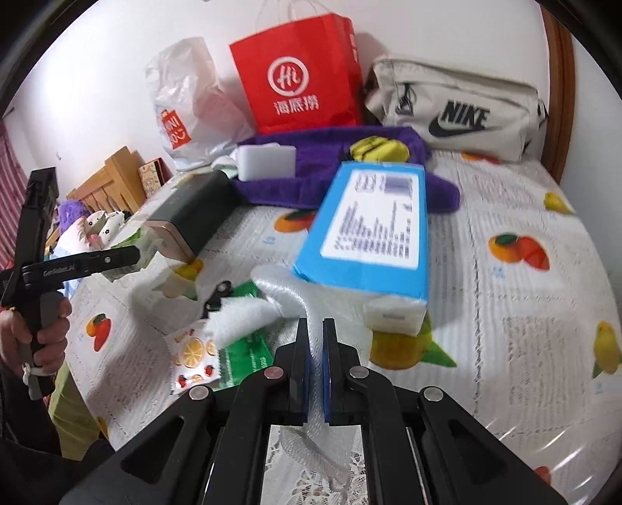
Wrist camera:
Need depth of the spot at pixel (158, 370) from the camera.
17.8 centimetres.

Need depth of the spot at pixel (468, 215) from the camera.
23.5 centimetres.

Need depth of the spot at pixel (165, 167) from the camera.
76.4 centimetres.

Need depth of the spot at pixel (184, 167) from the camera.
52.3 centimetres.

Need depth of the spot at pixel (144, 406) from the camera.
15.1 centimetres.

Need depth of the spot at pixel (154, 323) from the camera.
21.7 centimetres.

